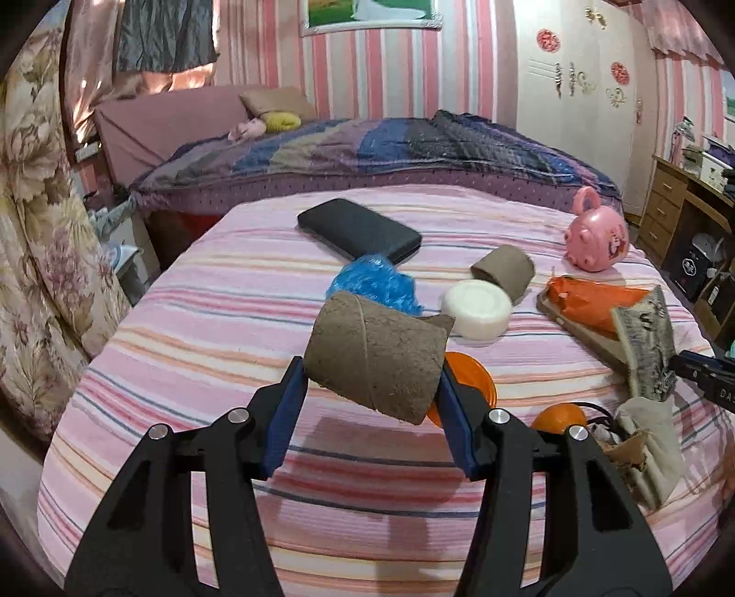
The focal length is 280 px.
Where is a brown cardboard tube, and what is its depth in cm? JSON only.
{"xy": [367, 340], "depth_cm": 10.7}
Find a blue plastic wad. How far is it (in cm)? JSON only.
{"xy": [372, 285], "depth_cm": 19.8}
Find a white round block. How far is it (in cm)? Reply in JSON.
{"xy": [477, 308], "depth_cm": 21.1}
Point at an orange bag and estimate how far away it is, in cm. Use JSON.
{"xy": [592, 303], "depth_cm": 20.1}
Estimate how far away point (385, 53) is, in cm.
194.4
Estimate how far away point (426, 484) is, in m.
0.12
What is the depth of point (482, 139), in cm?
95.1
